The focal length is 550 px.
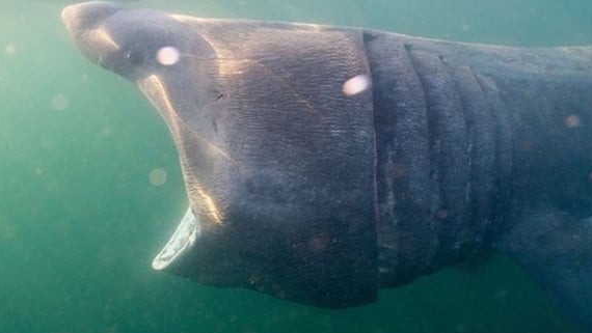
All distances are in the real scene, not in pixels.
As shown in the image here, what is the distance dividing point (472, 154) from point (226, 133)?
178cm

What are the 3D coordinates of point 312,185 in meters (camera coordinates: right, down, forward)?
(0.09, 0.10, 3.10)

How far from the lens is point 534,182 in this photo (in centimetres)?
460

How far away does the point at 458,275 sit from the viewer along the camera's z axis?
11.0m

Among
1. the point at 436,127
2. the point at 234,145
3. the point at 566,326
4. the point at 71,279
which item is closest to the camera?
the point at 234,145

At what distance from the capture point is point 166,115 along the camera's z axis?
321cm

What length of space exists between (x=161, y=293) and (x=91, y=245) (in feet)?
39.7

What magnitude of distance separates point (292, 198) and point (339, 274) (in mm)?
547

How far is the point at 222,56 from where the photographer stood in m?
3.44

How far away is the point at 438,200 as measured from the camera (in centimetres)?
361

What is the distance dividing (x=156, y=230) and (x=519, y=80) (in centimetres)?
2164

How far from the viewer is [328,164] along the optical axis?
3120mm

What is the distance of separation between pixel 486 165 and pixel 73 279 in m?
20.8

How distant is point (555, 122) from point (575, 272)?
1338 millimetres

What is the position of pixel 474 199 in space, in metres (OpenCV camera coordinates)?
(1.25, 0.23, 3.92)

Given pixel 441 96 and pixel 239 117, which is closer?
pixel 239 117

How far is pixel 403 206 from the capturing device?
134 inches

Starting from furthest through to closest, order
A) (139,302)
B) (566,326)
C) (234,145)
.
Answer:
(139,302)
(566,326)
(234,145)

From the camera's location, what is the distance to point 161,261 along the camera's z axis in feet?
11.8

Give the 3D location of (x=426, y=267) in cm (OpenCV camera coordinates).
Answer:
(88, 68, 377)

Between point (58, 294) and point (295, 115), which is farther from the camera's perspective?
point (58, 294)

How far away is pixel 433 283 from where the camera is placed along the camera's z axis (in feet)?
36.2

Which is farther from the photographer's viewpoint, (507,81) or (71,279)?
(71,279)
